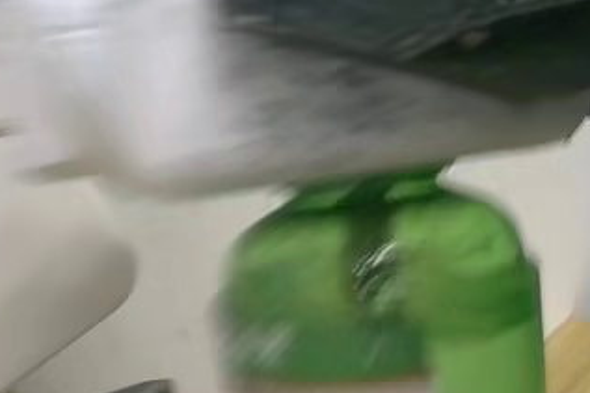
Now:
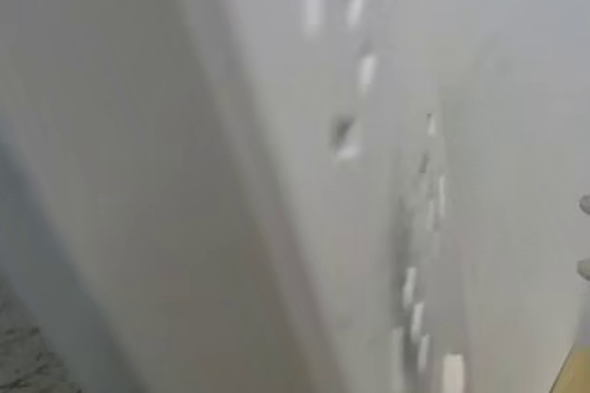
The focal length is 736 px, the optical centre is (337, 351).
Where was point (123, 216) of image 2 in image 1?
out of view
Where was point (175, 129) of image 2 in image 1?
out of view
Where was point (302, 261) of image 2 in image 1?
out of view
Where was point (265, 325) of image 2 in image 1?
out of view
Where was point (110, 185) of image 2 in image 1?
out of view
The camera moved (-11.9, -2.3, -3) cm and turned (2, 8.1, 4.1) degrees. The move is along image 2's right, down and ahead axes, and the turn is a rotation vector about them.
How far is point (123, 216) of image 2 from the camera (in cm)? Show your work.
Same point in image 1: out of view, so can't triangulate
Estimated depth ≈ 6.3 cm
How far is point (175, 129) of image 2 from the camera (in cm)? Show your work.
Same point in image 1: out of view, so can't triangulate
Estimated depth ≈ 6.1 cm
